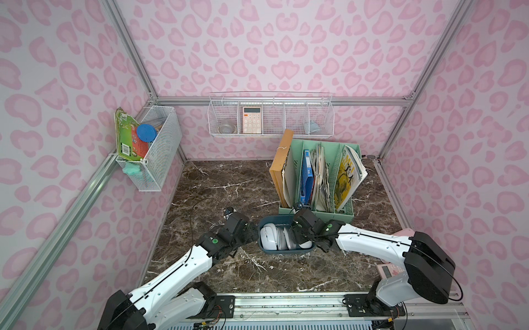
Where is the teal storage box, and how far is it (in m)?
(277, 219), 0.951 m
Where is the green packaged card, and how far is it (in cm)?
(129, 146), 70.7 cm
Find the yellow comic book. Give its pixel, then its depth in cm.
(353, 170), 84.4 cm
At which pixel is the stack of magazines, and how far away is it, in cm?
(321, 168), 89.4 cm
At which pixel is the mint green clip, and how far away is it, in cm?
(131, 168), 64.2 cm
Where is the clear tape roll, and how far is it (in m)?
(223, 128), 0.985 m
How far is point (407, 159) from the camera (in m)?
1.049
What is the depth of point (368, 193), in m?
1.067
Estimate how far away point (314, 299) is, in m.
0.769
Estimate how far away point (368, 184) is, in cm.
110.8
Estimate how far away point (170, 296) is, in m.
0.462
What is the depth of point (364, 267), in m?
0.842
